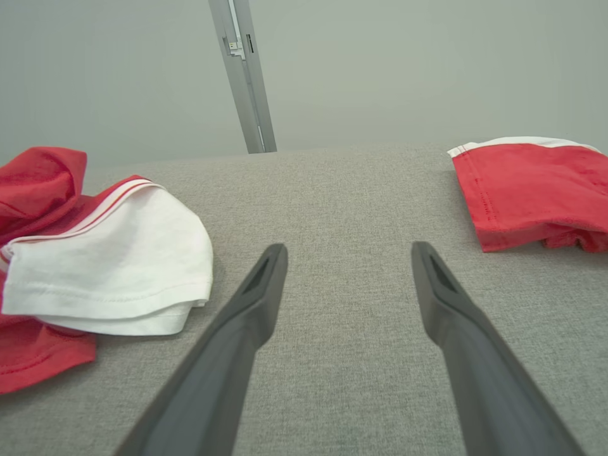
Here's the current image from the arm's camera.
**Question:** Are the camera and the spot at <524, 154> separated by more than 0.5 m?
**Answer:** nope

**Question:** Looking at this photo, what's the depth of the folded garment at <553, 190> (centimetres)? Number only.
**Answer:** 22.0

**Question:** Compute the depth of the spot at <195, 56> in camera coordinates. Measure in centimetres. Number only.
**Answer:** 64.3

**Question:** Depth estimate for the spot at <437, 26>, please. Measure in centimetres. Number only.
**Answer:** 57.4

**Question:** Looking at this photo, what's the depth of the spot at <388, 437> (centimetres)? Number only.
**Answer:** 15.1

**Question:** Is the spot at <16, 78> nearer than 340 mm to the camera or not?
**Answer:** nope

